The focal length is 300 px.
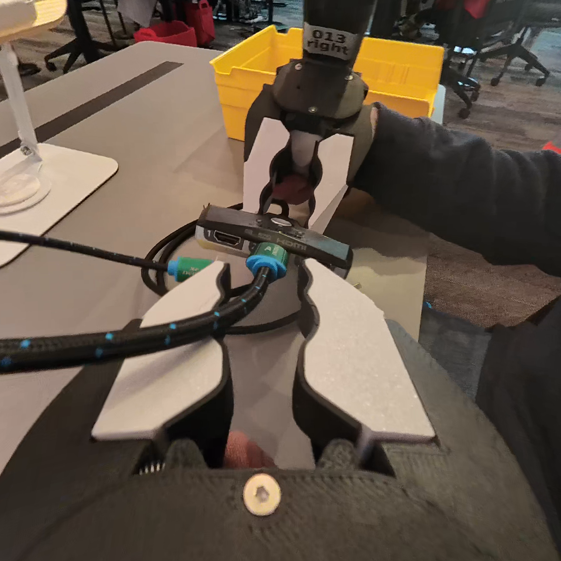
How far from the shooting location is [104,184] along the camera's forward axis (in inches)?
15.30

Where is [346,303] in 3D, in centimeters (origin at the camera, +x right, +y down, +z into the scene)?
(2.1, 0.8, 10.0)

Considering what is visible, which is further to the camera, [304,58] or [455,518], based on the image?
[304,58]

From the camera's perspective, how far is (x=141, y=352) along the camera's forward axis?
2.79 inches

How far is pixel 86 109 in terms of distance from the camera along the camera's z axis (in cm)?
52.2

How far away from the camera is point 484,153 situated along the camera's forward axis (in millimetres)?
322

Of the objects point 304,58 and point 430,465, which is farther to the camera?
point 304,58

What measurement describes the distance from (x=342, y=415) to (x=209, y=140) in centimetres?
49.8

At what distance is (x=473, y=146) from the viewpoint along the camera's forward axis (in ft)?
1.06

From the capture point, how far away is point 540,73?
9.536ft

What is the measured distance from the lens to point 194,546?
0.137 feet

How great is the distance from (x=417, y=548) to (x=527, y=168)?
15.57 inches

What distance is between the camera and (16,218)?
0.33m

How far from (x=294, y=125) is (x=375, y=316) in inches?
8.02

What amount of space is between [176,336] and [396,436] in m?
0.06

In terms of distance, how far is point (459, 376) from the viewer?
28.3 centimetres

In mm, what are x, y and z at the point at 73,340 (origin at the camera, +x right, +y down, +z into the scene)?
(-44, 13, 60)

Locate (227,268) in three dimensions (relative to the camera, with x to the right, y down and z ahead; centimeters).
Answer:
(-2.2, -0.5, 11.8)

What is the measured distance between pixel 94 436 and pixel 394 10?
2.38 meters

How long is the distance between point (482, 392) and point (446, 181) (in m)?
0.21
